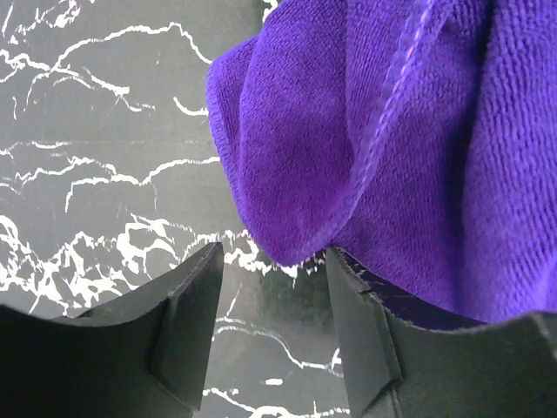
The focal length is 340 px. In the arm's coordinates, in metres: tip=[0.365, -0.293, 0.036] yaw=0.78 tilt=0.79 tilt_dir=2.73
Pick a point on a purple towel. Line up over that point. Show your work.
Purple towel: at (384, 130)
Spot straight below the gripper: (290, 245)
Error right in the picture ≈ 0.046 m
Error up in the picture ≈ 0.049 m
Picture right, in the arm's axes = (cos(yaw), sin(yaw)) = (cos(0.78), sin(0.78)) = (0.711, 0.703)
Picture up, in the arm's axes = (-sin(yaw), cos(yaw)) = (-0.703, 0.711)
Move = error right × picture right + error up × picture up = 0.046 × (0.711, 0.703) + 0.049 × (-0.703, 0.711) = (-0.002, 0.067) m
Goal = tip + move = (0.365, -0.293) + (-0.002, 0.067) = (0.363, -0.226) m
Distance to move = √((-0.002)² + 0.067²) = 0.067 m
Lined up before moving (within 0.02 m)? 0.067 ≥ 0.02, so no
